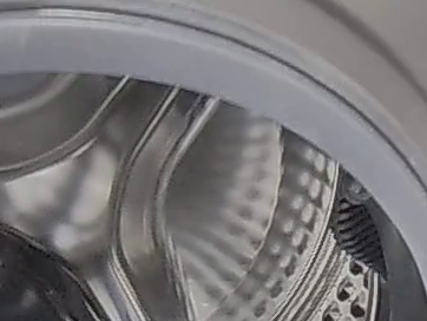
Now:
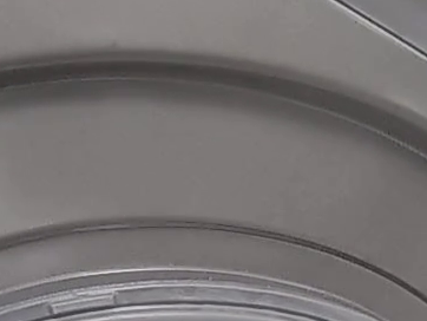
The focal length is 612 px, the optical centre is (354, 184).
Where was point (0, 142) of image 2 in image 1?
out of view
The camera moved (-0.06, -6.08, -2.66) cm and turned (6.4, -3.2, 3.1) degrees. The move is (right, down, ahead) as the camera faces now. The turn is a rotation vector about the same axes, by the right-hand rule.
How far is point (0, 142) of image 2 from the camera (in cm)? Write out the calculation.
Same point in image 1: out of view, so can't triangulate
Estimated depth ≈ 15.8 cm
